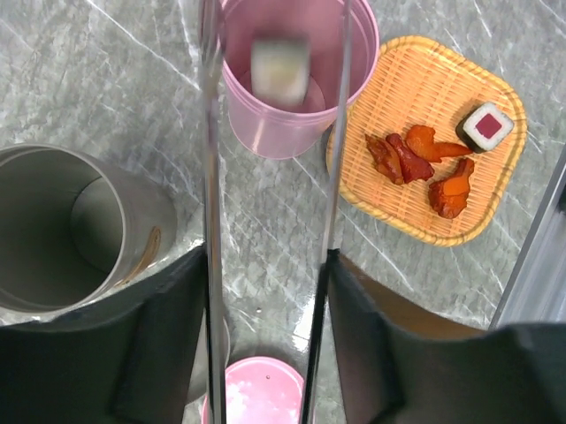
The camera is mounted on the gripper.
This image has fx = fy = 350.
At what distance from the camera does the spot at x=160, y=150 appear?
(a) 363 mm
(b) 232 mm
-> (a)
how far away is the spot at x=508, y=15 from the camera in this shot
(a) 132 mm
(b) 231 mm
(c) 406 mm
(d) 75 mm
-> (c)
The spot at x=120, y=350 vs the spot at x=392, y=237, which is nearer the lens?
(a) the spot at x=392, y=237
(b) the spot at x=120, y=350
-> (b)
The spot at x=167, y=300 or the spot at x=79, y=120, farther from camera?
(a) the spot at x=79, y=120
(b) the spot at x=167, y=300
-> (a)
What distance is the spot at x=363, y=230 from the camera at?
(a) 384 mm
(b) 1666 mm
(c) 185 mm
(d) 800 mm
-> (a)
